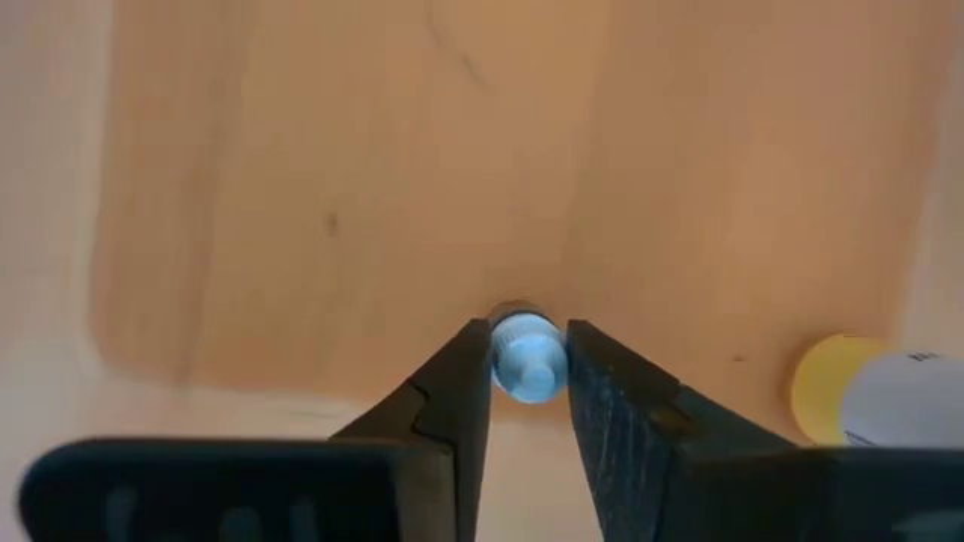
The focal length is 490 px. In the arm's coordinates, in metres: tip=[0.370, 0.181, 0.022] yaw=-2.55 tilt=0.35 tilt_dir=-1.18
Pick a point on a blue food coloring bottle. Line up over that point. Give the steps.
Blue food coloring bottle: pixel (526, 363)
Going straight down, the gripper lands at: (529, 354)
Gap right in the image ≈ -0.002 m
Gap up in the image ≈ 0.000 m
Image right, in the arm's axes = (cos(yaw), sin(yaw)) = (cos(-2.55), sin(-2.55)) = (-0.830, -0.558)
Image up, in the arm's axes = (-sin(yaw), cos(yaw)) = (0.558, -0.830)
Move = gap right · image right + gap up · image up = -0.002 · (-0.830, -0.558) + 0.000 · (0.558, -0.830) = (0.002, 0.001) m
Target = tip + move = (0.370, 0.181) + (0.002, 0.001) = (0.372, 0.182) m
Length of the move = √(0.002² + 0.001²) = 0.002 m
Lined up to begin with (within 0.02 m)? 0.002 < 0.02, so yes
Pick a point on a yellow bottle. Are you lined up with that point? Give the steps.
Yellow bottle: pixel (833, 389)
Going straight down, the gripper lands at: (529, 354)
Gap right in the image ≈ 0.083 m
Gap up in the image ≈ -0.013 m
Image right, in the arm's axes = (cos(yaw), sin(yaw)) = (cos(-2.55), sin(-2.55)) = (-0.830, -0.558)
Image up, in the arm's axes = (-sin(yaw), cos(yaw)) = (0.558, -0.830)
Move = gap right · image right + gap up · image up = 0.083 · (-0.830, -0.558) + (-0.013) · (0.558, -0.830) = (-0.076, -0.036) m
Target = tip + move = (0.370, 0.181) + (-0.076, -0.036) = (0.294, 0.145) m
Length of the move = √((-0.076)² + (-0.036)²) = 0.084 m
Lined up (within 0.02 m)? 0.084 ≥ 0.02, so no
